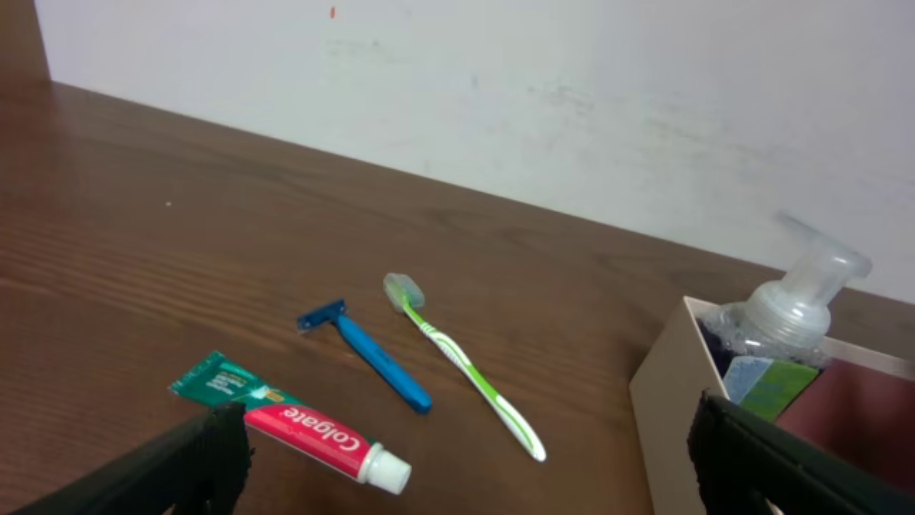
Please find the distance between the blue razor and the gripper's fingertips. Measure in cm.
26.9 centimeters
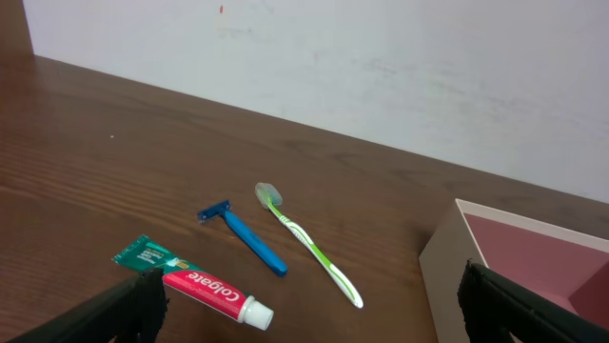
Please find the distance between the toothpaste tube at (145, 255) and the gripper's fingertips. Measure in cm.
23.3 centimeters
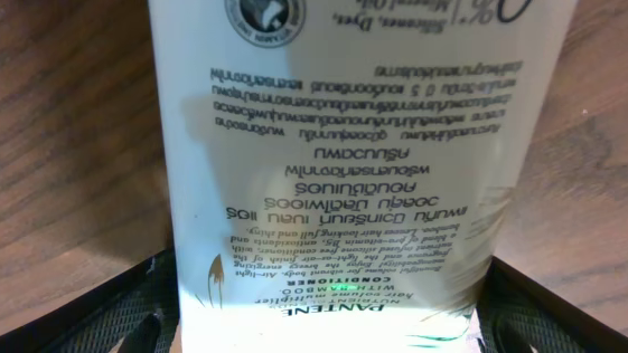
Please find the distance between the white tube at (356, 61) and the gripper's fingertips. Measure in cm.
6.6 centimeters
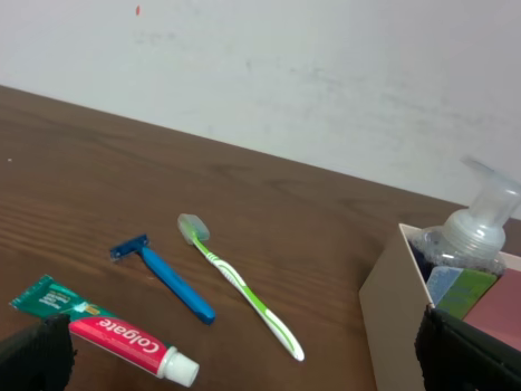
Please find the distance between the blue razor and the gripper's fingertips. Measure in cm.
26.8 centimeters
